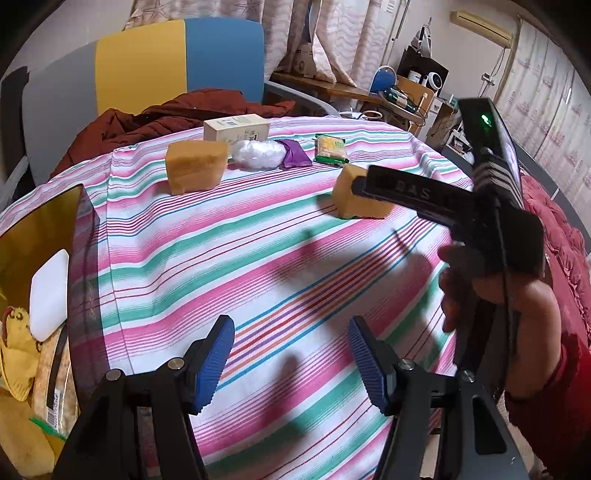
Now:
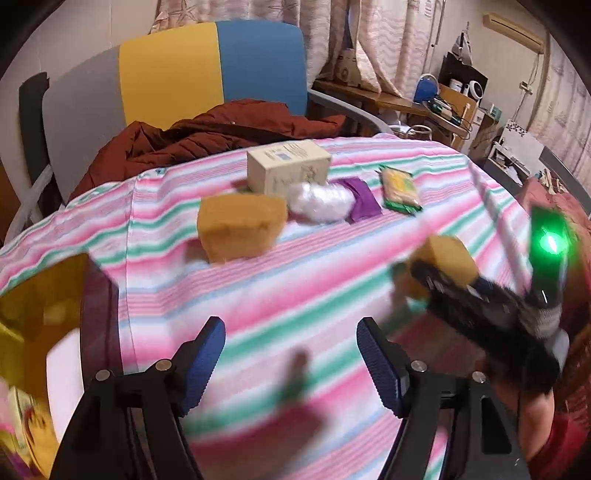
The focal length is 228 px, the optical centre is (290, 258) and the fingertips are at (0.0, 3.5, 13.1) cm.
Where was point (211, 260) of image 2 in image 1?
[173, 192]
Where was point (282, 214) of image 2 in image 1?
[224, 152]
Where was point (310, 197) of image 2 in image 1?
[249, 148]
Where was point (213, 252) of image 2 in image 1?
[175, 183]
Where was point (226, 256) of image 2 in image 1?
[184, 186]
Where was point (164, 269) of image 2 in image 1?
[136, 204]
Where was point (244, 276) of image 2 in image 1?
[197, 199]
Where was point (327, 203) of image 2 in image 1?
[263, 153]
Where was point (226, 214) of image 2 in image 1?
[185, 151]
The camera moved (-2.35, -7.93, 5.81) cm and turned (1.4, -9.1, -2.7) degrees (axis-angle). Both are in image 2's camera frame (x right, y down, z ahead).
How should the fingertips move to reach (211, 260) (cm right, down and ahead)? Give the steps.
Same point in image 1: (173, 192)
Lens distortion: too large to triangulate
Estimated depth ≈ 19.6 cm
Right of the camera ≈ -7.1 cm
Down from the camera ≈ 0.2 cm
From the fingertips = (right, down, depth) - fingertips = (-7.1, 0.2, 19.6) - (0.0, 3.5, 13.1) = (-7.1, -3.3, 6.5) cm
Between the fingers? no
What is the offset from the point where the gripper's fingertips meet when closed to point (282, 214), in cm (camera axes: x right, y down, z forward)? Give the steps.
Same point in image 1: (224, 152)
Lens distortion: too large to triangulate
Estimated depth ≈ 18.0 cm
Right of the camera = (x - centre x) × depth / focal length = (282 - 290) × 18.0 / 228 = -0.6 cm
Down from the camera = (y - centre y) × depth / focal length = (214 - 258) × 18.0 / 228 = -3.5 cm
From the fingertips = (right, down, depth) - fingertips = (-0.6, -3.5, 18.0) - (0.0, 3.5, 13.1) = (-0.6, -7.0, 4.9) cm
Between the fingers? no
